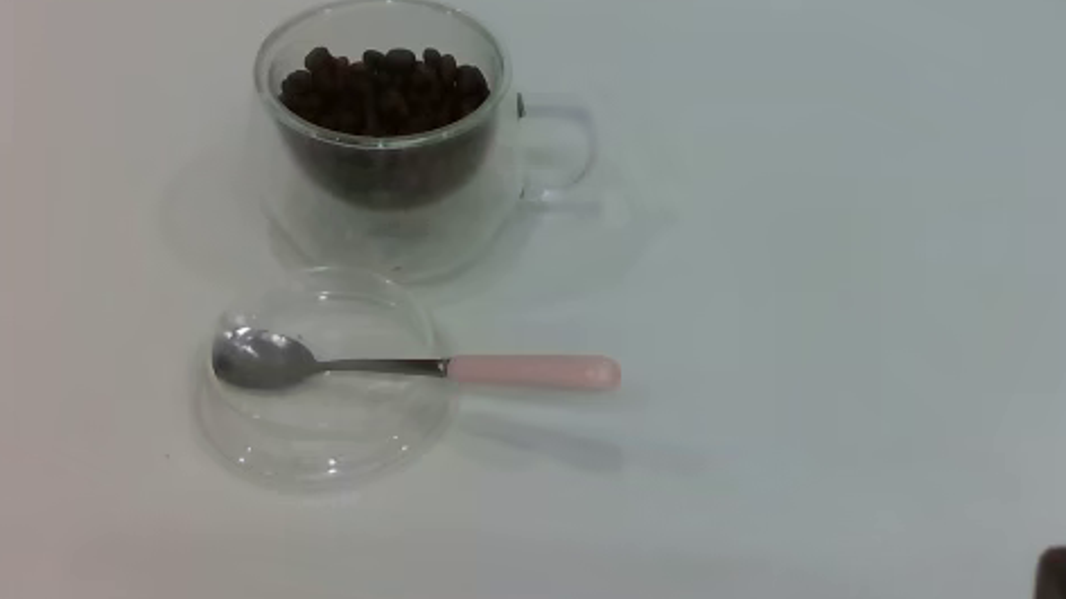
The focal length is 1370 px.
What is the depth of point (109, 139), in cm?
53.6
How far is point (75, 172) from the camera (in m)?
0.52
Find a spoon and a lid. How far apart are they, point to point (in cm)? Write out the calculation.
Spoon: pixel (254, 358), depth ≈ 47.2 cm
Lid: pixel (319, 435), depth ≈ 45.4 cm
Gap in the image plane ≈ 3.6 cm
Depth gap = 47.2 - 45.4 = 1.8 cm
Straight-line distance = sqrt(gap in the image plane^2 + depth gap^2) = sqrt(3.6^2 + 1.8^2) = 4.0 cm
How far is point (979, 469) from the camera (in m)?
0.47
